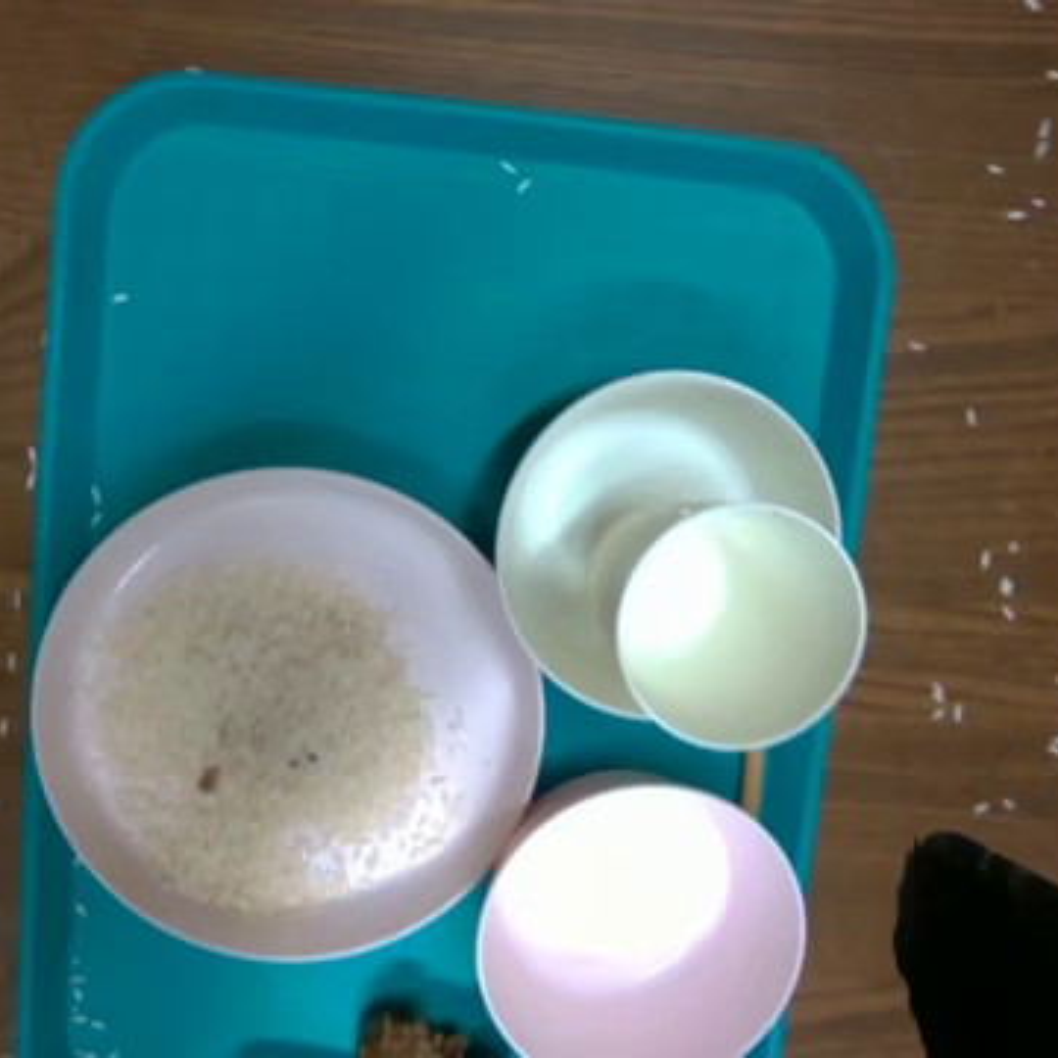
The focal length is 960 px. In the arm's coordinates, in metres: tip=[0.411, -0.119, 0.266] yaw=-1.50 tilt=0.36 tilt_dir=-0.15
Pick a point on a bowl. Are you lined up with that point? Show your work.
Bowl: pixel (289, 518)
Where the gripper would land: (387, 549)
Error right in the image ~ -0.036 m
Error up in the image ~ 0.012 m
Image right, in the arm's axes = (cos(yaw), sin(yaw)) = (cos(-1.50), sin(-1.50)) = (0.071, -0.997)
Image up, in the arm's axes = (-sin(yaw), cos(yaw)) = (0.997, 0.071)
Move = error right * image right + error up * image up = -0.036 * (0.071, -0.997) + 0.012 * (0.997, 0.071) = (0.009, 0.037) m
New position = tip + move = (0.411, -0.119) + (0.009, 0.037) = (0.420, -0.082) m
Length of the move = sqrt(0.009**2 + 0.037**2) = 0.038 m
Lined up (within 0.02 m)? 0.038 >= 0.02, so no
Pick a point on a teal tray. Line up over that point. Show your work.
Teal tray: pixel (342, 304)
Where the gripper would land: (387, 549)
Error right in the image ~ -0.017 m
Error up in the image ~ 0.089 m
Image right, in the arm's axes = (cos(yaw), sin(yaw)) = (cos(-1.50), sin(-1.50)) = (0.071, -0.997)
Image up, in the arm's axes = (-sin(yaw), cos(yaw)) = (0.997, 0.071)
Move = error right * image right + error up * image up = -0.017 * (0.071, -0.997) + 0.089 * (0.997, 0.071) = (0.088, 0.023) m
New position = tip + move = (0.411, -0.119) + (0.088, 0.023) = (0.499, -0.096) m
Length of the move = sqrt(0.088**2 + 0.023**2) = 0.091 m
Lined up already (within 0.02 m)? 0.091 >= 0.02, so no
